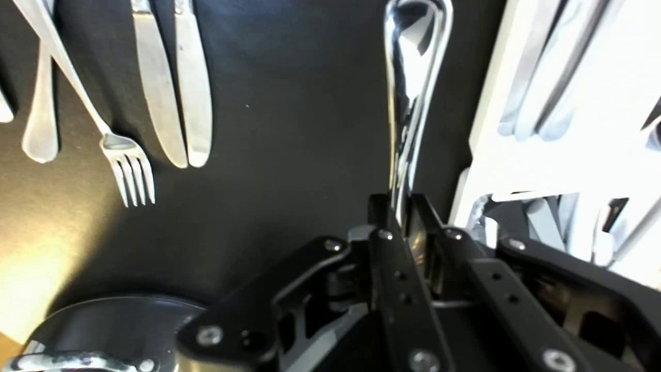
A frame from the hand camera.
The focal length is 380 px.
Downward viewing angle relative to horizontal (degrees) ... 51
